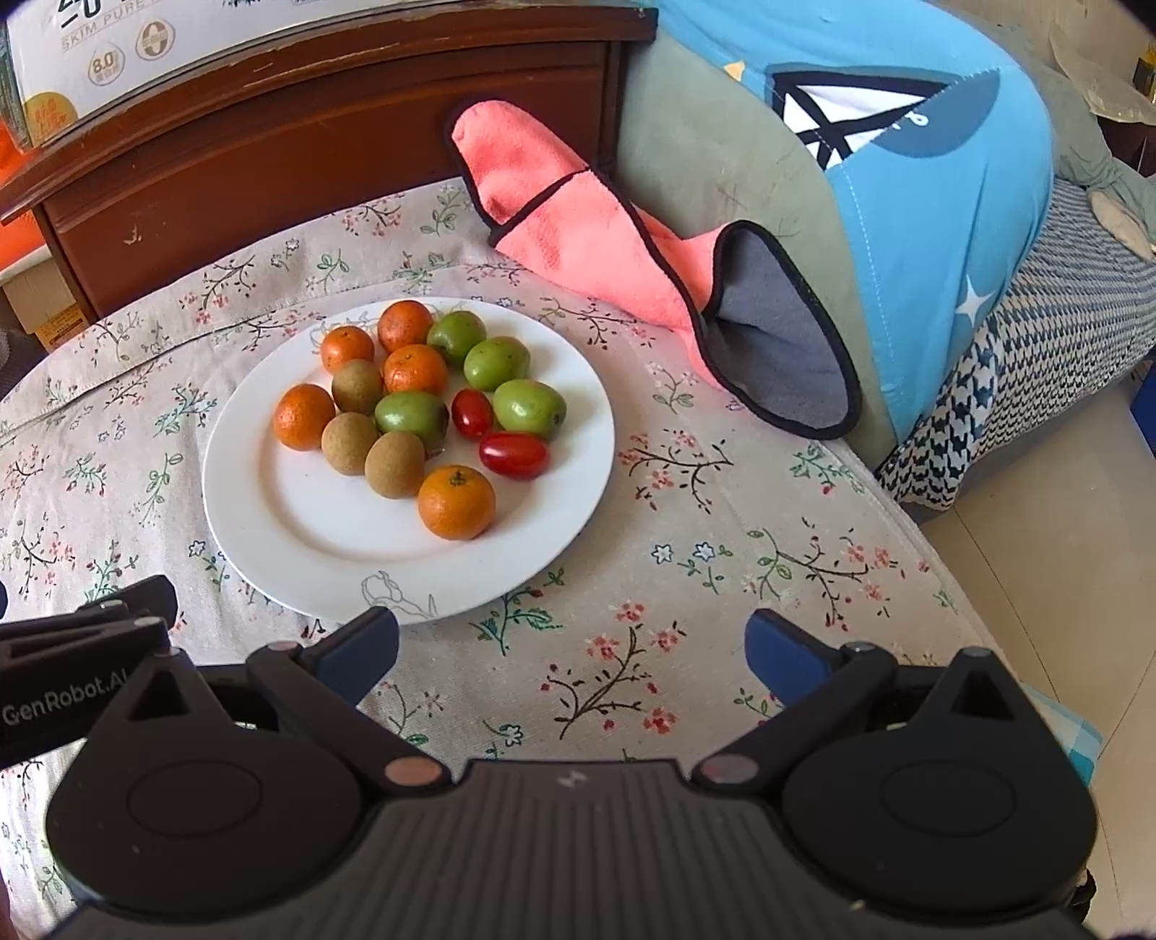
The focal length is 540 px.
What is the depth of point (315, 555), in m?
0.210
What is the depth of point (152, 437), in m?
0.251
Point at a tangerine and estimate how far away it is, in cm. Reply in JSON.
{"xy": [415, 366], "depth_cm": 25.0}
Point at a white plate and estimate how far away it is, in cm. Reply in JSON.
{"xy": [307, 533], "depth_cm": 21.9}
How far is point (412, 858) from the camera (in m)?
0.042
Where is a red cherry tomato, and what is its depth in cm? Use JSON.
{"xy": [515, 455], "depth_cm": 23.4}
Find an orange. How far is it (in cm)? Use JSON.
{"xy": [455, 497], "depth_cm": 20.8}
